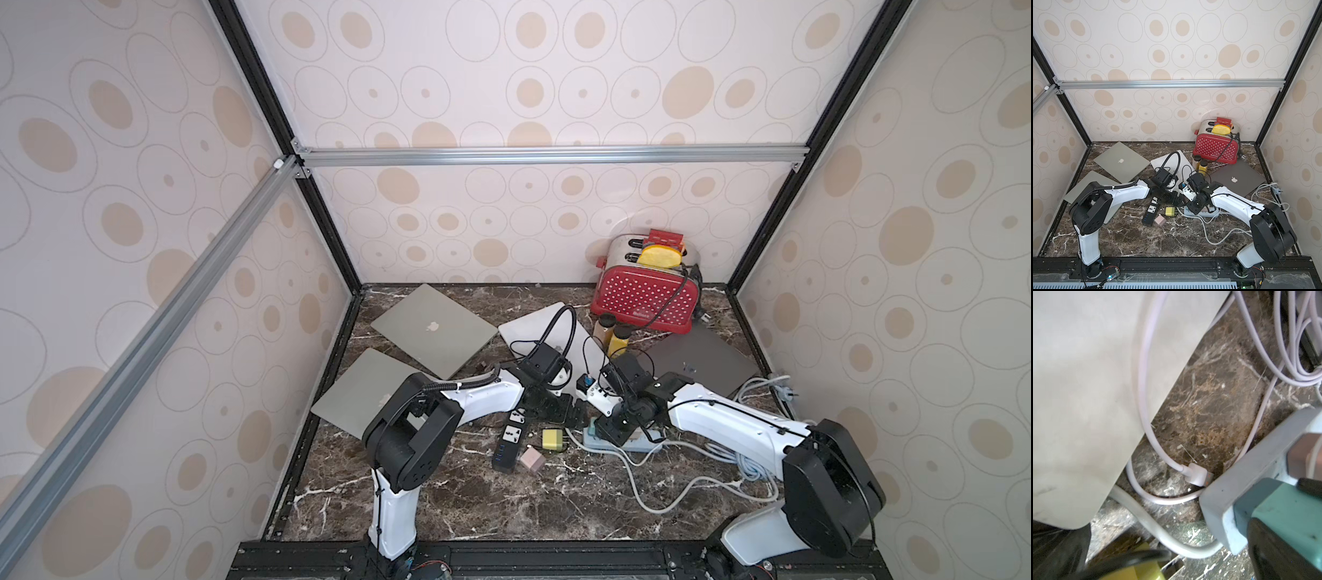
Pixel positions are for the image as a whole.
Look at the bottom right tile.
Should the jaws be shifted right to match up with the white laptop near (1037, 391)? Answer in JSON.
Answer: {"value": false}
